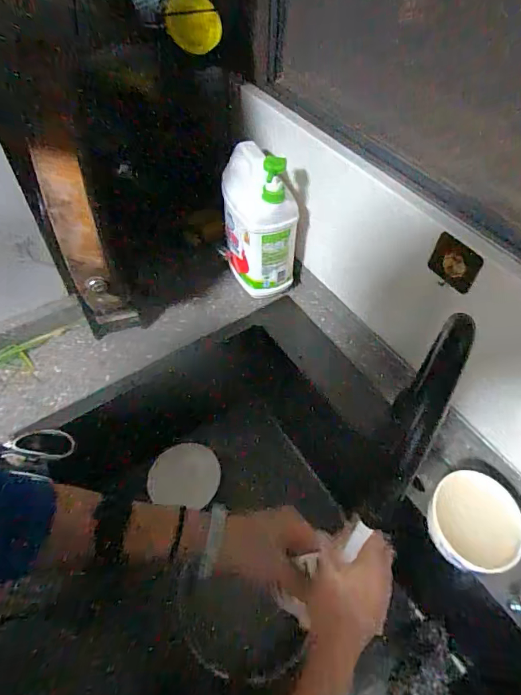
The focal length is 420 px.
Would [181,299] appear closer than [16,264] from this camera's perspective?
No

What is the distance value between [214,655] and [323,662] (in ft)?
0.292

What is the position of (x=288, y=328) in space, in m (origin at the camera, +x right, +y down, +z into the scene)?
(0.052, -0.039, 0.726)

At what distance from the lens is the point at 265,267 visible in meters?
0.668

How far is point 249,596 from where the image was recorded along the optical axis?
1.353ft

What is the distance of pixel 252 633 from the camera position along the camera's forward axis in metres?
0.398

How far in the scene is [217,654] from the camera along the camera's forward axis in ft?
1.277

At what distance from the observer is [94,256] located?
481mm

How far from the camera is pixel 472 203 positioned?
1.427ft

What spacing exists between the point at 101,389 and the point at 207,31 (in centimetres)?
52.4

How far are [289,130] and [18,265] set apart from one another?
428 mm

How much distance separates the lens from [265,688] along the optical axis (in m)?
0.374

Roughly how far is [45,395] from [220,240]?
349 millimetres

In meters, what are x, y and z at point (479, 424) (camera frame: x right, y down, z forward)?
(0.292, 0.098, 0.556)

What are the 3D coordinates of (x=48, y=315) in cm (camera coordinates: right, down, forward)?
(-32.2, -5.6, 68.7)

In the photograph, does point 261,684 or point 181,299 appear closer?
point 261,684

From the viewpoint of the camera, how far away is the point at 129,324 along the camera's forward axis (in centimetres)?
71.3

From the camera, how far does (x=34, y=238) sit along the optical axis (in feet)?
1.958

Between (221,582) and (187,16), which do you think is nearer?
(221,582)

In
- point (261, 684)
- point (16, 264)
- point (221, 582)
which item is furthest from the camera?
point (16, 264)

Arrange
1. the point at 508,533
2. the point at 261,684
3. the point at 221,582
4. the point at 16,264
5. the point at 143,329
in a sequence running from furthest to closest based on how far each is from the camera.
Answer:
the point at 143,329 > the point at 16,264 > the point at 508,533 > the point at 221,582 > the point at 261,684

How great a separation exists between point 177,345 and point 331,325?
257 millimetres

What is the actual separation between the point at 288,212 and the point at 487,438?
40.9 cm
